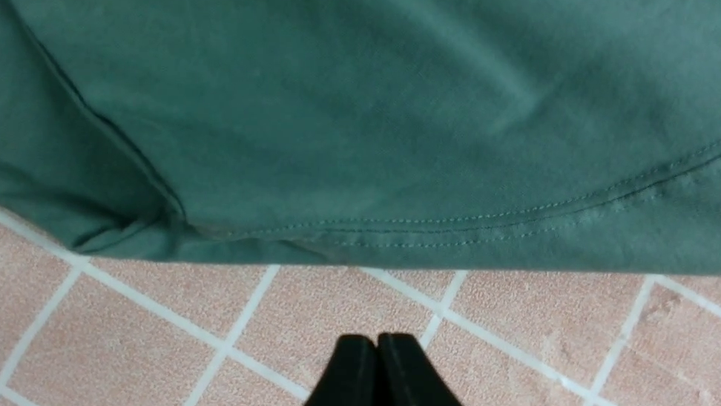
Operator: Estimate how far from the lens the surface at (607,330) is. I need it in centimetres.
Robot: 19.7 centimetres.
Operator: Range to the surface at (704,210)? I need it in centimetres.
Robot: 20.3 centimetres.
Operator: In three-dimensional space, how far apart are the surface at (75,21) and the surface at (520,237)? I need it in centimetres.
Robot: 14.7 centimetres.
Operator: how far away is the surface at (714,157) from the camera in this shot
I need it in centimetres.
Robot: 20.6 centimetres.
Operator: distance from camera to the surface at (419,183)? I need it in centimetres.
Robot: 19.9 centimetres.
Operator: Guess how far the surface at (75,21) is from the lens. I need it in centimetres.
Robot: 20.1 centimetres.
